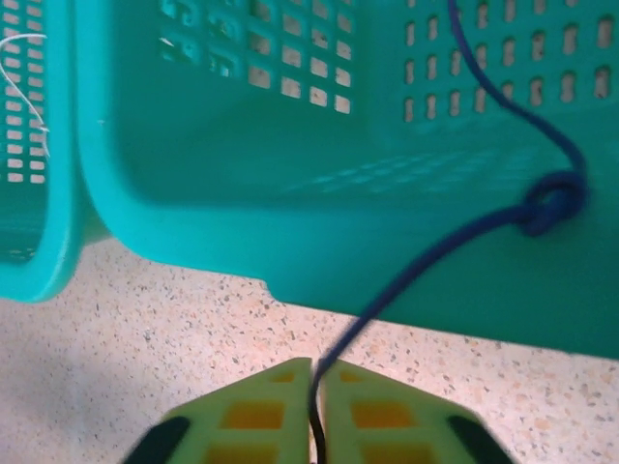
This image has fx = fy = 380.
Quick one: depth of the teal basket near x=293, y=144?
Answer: 0.128 m
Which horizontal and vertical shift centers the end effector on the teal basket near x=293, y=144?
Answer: Left by 0.008 m, then up by 0.043 m
